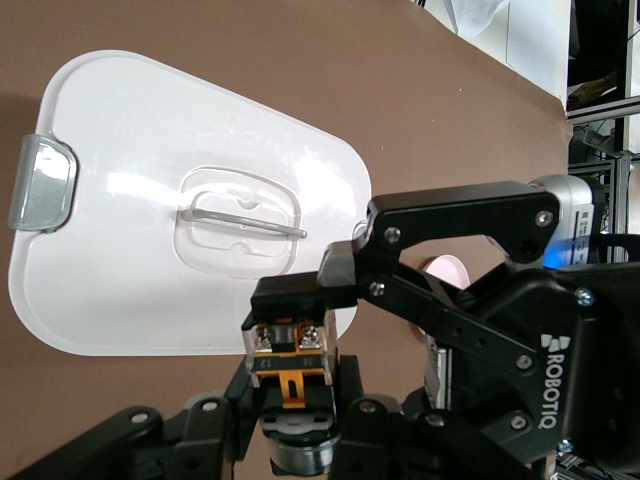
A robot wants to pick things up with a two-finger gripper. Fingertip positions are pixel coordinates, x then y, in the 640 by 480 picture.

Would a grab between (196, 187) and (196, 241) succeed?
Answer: Yes

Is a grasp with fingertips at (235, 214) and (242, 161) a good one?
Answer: No

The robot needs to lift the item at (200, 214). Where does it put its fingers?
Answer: [[205, 197], [205, 232]]

